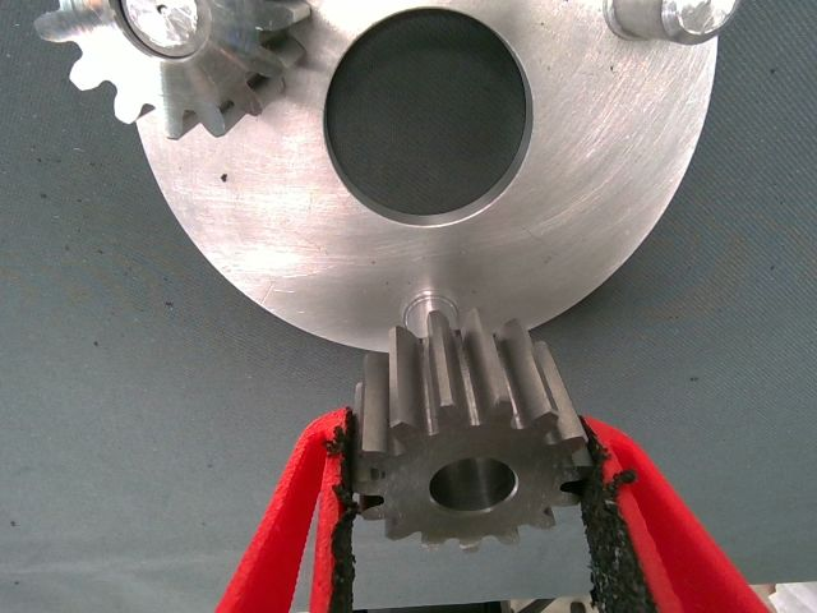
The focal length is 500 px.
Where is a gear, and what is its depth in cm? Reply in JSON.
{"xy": [472, 439], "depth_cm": 7.9}
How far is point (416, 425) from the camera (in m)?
0.08
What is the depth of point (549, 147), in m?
0.12
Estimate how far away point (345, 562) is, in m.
0.07
